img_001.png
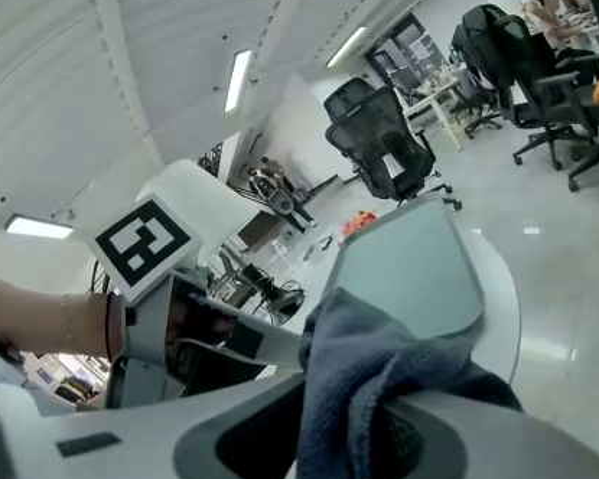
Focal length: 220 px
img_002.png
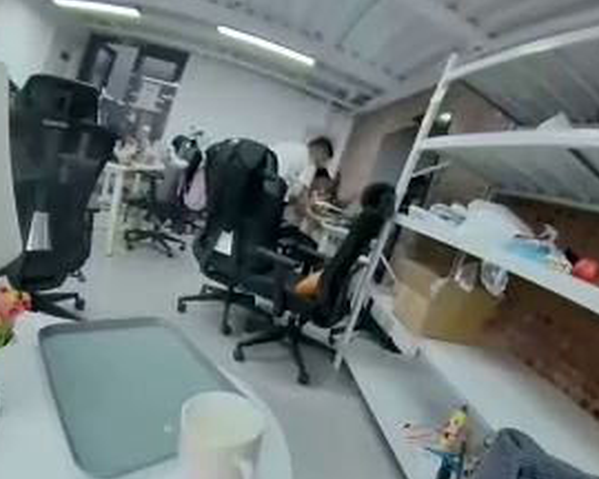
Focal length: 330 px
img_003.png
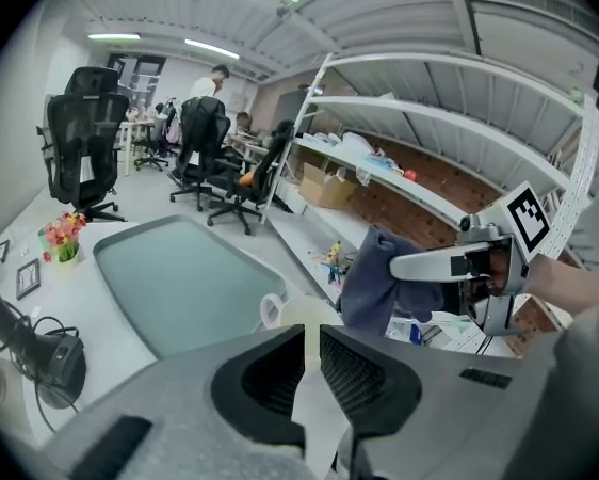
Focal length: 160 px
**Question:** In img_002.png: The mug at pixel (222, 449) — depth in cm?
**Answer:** 26.5 centimetres

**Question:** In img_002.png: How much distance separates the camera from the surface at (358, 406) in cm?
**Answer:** 158.5 centimetres

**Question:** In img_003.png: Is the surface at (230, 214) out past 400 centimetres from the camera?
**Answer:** no

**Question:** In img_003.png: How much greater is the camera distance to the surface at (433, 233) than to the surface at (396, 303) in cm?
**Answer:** 90.8 centimetres

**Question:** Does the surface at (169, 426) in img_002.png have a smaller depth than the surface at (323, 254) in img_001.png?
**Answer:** yes

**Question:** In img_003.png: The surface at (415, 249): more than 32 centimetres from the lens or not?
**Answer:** no

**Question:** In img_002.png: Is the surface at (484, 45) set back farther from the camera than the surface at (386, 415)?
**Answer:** yes

